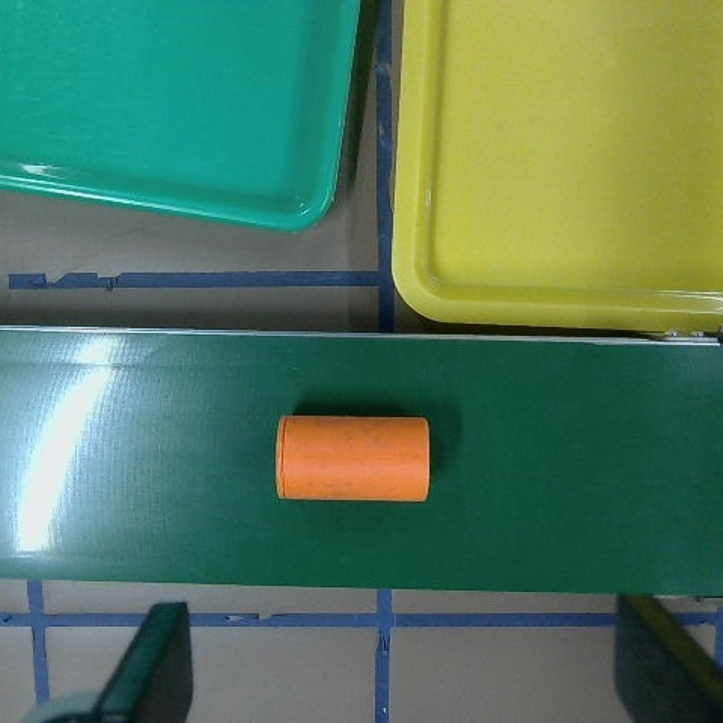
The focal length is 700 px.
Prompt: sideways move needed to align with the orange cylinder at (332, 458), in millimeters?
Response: 20 millimeters left

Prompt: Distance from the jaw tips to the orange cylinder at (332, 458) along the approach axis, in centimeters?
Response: 20.7 centimeters

